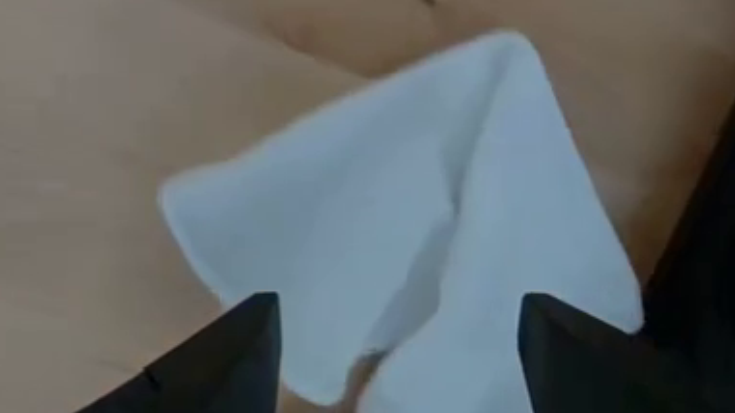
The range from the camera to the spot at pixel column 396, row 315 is 17.1 cm.
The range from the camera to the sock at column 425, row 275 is 16.9 cm.
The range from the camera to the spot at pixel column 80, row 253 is 16.7 cm.
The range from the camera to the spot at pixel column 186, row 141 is 16.4 cm.
